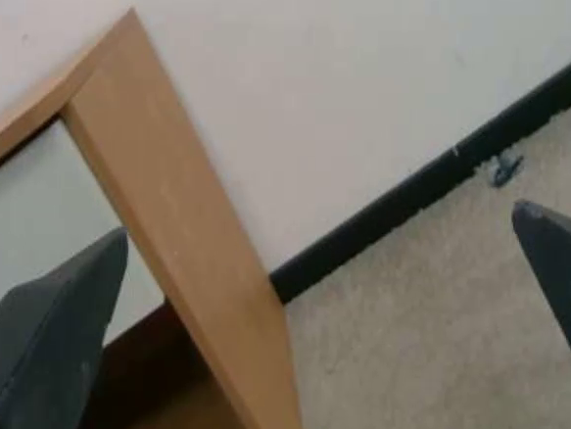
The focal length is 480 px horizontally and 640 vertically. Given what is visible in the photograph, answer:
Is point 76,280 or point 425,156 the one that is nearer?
point 76,280

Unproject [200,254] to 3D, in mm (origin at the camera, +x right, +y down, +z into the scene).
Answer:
(-98, 33, 548)

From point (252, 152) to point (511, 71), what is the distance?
45.2cm

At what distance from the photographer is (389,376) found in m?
0.655

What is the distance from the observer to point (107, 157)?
0.411m

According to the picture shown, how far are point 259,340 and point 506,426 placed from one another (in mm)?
305

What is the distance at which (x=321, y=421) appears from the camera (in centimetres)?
66.7

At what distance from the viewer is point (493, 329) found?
617 mm

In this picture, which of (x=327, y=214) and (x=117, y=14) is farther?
(x=327, y=214)

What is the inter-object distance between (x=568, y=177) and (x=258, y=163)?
47.7cm

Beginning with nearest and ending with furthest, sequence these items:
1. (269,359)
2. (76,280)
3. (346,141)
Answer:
(76,280), (269,359), (346,141)

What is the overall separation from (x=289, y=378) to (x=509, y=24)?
553 mm

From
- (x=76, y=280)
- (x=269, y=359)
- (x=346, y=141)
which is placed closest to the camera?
(x=76, y=280)

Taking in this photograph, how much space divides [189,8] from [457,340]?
51.2 cm

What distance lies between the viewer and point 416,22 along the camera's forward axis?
0.748 m

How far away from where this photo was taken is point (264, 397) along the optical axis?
57.9cm

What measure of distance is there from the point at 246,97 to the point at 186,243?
11.25 inches

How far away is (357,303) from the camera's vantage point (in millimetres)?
776

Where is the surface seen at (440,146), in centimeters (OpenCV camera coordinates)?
(26.9, -9.0, 83.2)

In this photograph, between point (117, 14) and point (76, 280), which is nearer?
point (76, 280)

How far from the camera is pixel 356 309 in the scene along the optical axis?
2.520 feet

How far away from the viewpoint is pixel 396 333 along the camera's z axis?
69.6 centimetres

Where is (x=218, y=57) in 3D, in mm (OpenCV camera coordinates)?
(-103, -181, 722)
